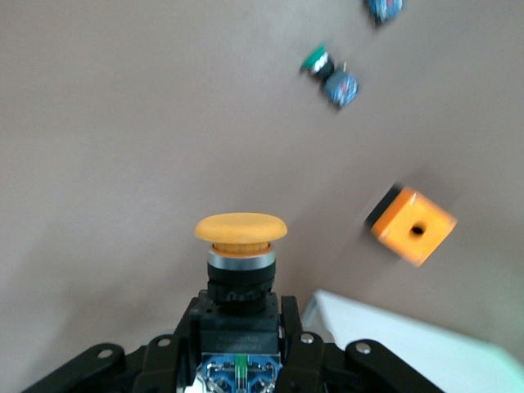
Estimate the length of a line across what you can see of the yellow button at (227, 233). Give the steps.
True size ≈ 4.0 cm
Opposite edges: (195, 233), (286, 233)
Apparent size = 286 − 195 = 91 px
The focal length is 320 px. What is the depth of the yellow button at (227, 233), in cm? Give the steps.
Depth = focal length × true size / apparent size = 320 × 4.0 / 91 = 14.1 cm
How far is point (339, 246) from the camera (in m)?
0.50
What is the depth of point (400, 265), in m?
0.51
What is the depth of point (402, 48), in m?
0.42
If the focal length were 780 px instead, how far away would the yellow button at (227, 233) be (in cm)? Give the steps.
Depth = focal length × true size / apparent size = 780 × 4.0 / 91 = 34.3 cm
